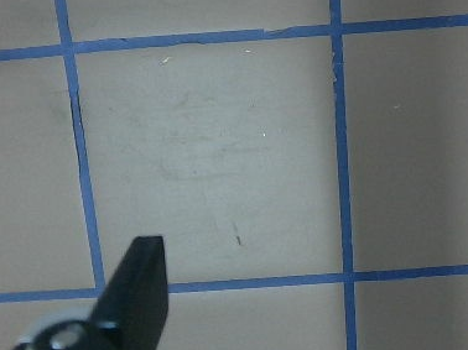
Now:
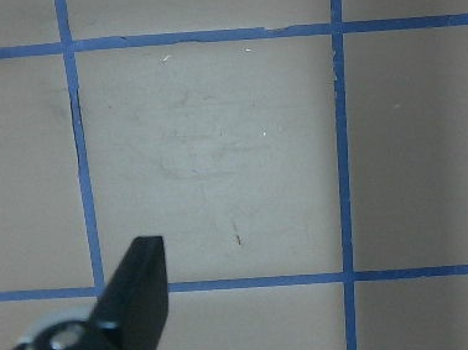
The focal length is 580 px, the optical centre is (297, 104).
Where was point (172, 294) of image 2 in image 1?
[172, 295]
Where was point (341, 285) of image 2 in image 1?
[341, 285]
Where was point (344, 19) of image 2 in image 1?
[343, 20]
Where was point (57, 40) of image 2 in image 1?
[57, 42]
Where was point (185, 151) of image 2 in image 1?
[185, 152]
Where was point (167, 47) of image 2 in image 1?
[167, 49]
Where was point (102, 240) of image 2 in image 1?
[102, 241]
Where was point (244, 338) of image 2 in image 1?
[245, 338]
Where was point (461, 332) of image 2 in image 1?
[461, 332]
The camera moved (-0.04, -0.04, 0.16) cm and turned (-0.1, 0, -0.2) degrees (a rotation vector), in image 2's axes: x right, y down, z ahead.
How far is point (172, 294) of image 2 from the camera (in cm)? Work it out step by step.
Same point in image 1: (172, 295)
Lens distortion: small
With the camera's turn undone = (172, 295) rotated by (0.1, 0, 0.2) degrees = (171, 293)
Parallax in x = 171 - 172 = -1 px, too small to triangulate
Depth ≈ 56.1 cm
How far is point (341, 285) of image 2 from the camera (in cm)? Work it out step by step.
Same point in image 1: (341, 285)
Lens distortion: small
With the camera's turn undone = (341, 285) rotated by (0.1, 0, 0.2) degrees = (340, 284)
Parallax in x = 340 - 341 = -1 px, too small to triangulate
Depth ≈ 55.9 cm
